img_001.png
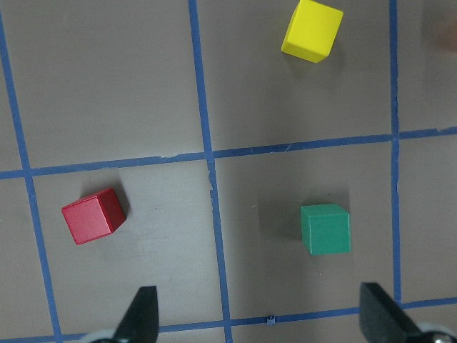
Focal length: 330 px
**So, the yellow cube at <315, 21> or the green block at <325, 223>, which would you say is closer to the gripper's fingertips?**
green block

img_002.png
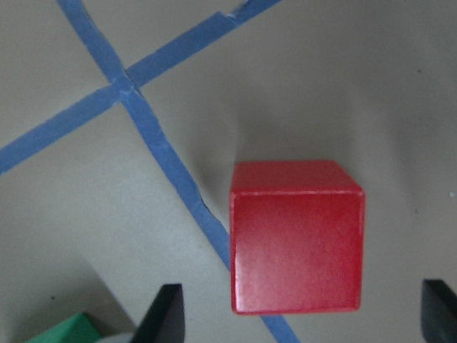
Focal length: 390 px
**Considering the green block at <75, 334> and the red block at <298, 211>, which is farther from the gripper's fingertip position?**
green block

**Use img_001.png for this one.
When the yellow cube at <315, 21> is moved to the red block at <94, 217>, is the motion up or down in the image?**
down

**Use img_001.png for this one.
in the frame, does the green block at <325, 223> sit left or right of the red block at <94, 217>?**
right

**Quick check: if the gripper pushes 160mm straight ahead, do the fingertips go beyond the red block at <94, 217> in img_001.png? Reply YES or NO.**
NO

